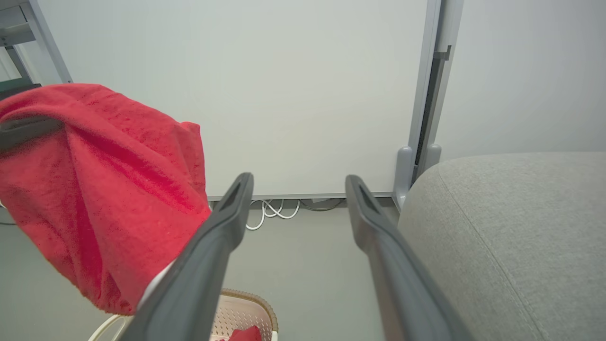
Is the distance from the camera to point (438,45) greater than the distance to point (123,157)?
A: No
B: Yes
B
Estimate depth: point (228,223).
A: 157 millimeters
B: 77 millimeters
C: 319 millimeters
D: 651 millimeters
B
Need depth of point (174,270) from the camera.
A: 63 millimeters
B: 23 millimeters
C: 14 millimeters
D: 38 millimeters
A
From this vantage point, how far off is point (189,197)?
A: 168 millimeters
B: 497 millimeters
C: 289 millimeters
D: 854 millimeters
A
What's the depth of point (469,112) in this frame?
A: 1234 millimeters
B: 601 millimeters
B
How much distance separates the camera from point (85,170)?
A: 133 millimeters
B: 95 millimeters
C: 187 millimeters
A
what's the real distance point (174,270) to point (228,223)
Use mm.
20 millimeters.
